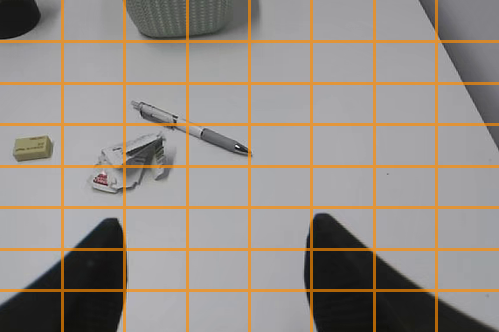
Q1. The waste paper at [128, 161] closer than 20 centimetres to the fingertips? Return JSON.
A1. {"result": false}

